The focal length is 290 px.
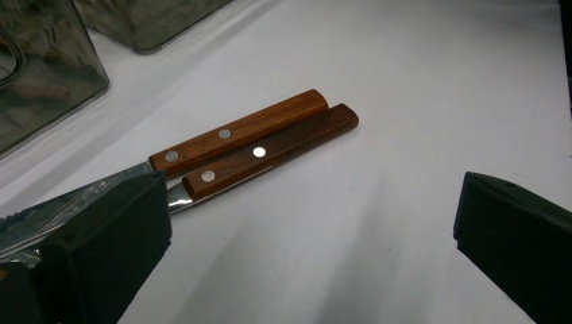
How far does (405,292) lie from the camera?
0.118 metres

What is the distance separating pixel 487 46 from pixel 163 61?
0.256 meters

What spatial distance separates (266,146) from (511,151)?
0.482 feet

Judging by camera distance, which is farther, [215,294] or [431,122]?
[431,122]

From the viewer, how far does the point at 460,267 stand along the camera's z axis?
5.00 inches

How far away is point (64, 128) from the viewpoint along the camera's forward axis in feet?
0.492

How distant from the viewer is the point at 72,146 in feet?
0.473

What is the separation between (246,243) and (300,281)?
27mm

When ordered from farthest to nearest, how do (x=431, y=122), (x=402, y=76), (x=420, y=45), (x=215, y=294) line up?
(x=420, y=45)
(x=402, y=76)
(x=431, y=122)
(x=215, y=294)

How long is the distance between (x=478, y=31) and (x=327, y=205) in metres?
0.236

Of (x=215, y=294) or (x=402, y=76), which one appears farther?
(x=402, y=76)

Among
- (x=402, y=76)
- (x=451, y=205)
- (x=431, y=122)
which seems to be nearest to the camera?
(x=451, y=205)

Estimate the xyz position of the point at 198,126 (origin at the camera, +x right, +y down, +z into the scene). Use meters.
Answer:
(-0.047, -0.020, 0.160)

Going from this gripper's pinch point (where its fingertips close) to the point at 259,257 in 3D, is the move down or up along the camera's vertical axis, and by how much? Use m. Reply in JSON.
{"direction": "down", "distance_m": 0.032}

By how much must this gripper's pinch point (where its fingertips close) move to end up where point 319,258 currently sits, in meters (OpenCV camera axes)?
(0.004, 0.033, 0.010)

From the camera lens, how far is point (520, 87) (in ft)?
0.699

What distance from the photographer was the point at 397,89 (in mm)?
196

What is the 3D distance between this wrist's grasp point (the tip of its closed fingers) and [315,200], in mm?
29

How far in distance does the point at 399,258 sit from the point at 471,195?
0.192 ft

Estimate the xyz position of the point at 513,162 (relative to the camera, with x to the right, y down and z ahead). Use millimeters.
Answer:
(131, 0, 168)

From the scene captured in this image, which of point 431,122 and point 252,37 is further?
point 252,37

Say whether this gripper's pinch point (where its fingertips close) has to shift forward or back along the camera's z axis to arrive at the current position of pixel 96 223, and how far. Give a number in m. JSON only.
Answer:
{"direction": "back", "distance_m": 0.053}

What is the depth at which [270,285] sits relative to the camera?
11.5 cm

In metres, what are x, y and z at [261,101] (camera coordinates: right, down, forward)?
(-0.015, -0.036, 0.176)

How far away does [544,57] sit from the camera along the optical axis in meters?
0.241

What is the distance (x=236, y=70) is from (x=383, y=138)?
10.2 centimetres

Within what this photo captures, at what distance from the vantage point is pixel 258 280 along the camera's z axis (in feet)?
0.379
